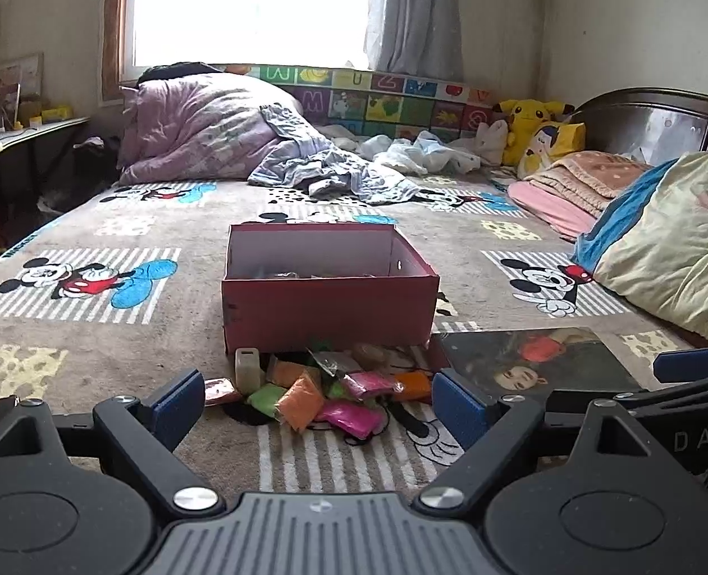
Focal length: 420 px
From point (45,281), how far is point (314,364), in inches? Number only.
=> 21.1
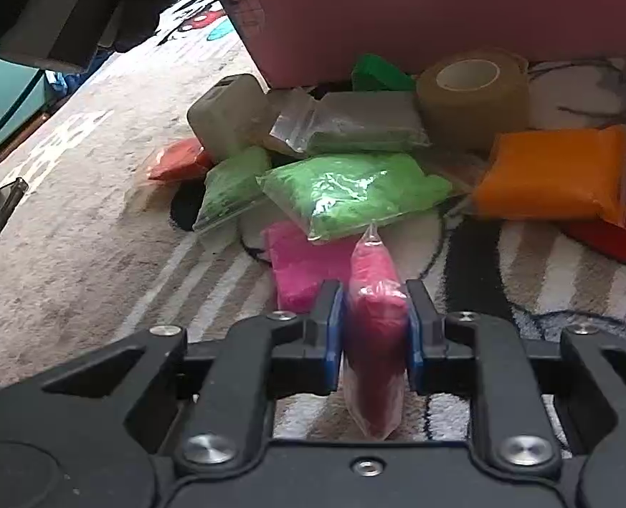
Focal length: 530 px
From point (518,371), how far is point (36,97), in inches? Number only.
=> 53.2
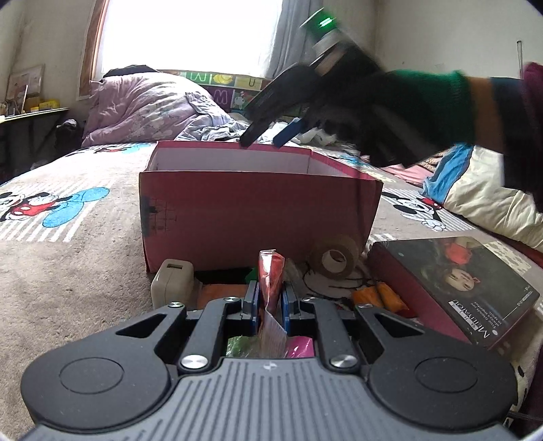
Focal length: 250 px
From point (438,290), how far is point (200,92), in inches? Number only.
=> 54.6
